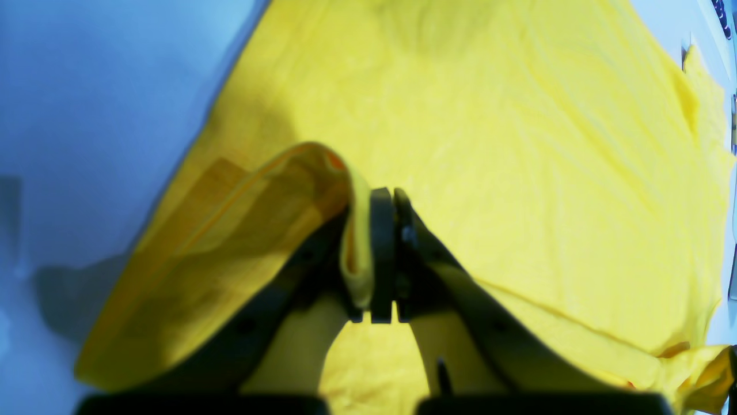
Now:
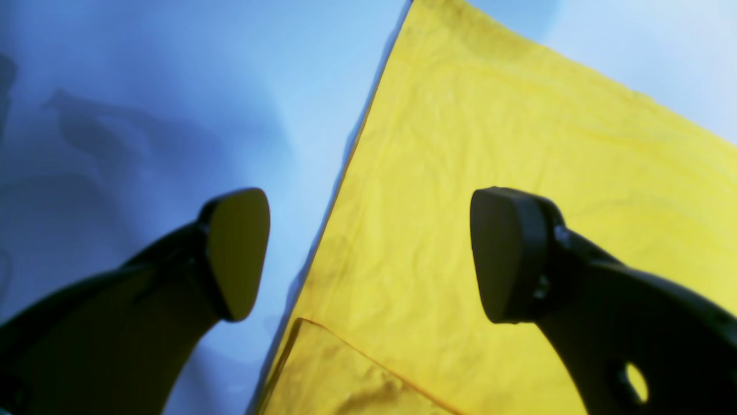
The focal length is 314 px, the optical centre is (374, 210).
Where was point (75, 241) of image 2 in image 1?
out of view
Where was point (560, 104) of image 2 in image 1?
[476, 146]
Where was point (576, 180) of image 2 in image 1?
[473, 250]
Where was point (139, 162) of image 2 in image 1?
out of view
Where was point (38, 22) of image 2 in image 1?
out of view
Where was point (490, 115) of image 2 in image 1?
[389, 139]
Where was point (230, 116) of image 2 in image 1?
out of view
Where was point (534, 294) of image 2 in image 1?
on the gripper
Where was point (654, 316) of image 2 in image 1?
on the gripper
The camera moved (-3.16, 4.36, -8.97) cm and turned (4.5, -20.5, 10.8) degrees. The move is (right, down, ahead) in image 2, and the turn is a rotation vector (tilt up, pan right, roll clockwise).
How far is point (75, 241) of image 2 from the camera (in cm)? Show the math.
Same point in image 1: out of view, so can't triangulate
Depth: about 19.4 cm
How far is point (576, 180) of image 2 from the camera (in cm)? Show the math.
Same point in image 1: (473, 250)
Lens distortion: small
Corrected for the turn = (473, 250) rotated by (-4.5, 20.5, -10.8) degrees = (632, 251)
Disparity in y = 251 - 180 = 71 px
Pixels from centre = 251 - 210 = 41 px
Depth = (focal length * move down - pixels from centre * move ahead) / disparity = (314 * 4.36 - 41 * (-8.97)) / 71 = (1369.04 - (-367.77)) / 71 = 1736.81 / 71 = 24.5 cm
